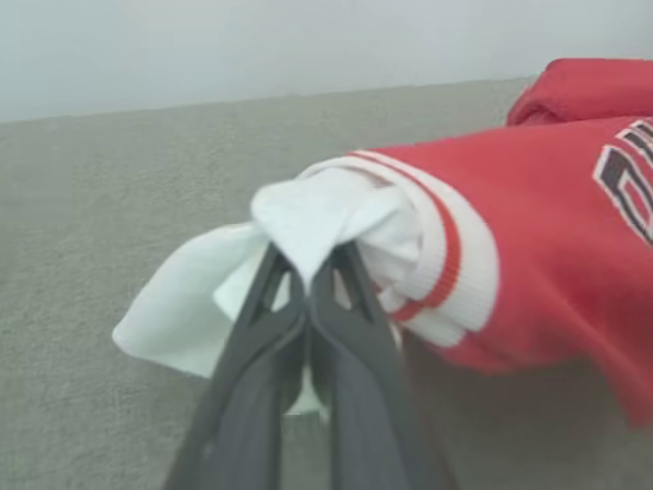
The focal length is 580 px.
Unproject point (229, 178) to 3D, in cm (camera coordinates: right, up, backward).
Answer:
(-5.5, 3.8, -32.4)

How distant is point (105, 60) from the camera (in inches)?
20.84

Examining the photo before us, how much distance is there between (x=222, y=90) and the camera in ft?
1.901

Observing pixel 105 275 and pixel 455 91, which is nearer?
pixel 105 275

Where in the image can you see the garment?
[610,209]

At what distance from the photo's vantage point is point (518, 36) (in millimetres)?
633

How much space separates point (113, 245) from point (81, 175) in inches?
2.91

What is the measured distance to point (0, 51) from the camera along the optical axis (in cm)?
50.0

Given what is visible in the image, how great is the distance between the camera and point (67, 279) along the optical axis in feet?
0.842

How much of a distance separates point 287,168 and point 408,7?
33.6cm

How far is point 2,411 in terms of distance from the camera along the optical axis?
207 mm

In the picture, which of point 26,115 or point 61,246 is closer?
point 61,246

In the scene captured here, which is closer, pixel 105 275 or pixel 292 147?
pixel 105 275

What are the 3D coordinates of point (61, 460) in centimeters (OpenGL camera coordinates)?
(-9.2, -7.5, -19.6)

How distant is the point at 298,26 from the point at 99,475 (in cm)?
47.7

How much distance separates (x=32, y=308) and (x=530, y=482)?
20.9 centimetres

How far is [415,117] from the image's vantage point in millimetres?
396

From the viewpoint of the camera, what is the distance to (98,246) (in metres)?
0.275
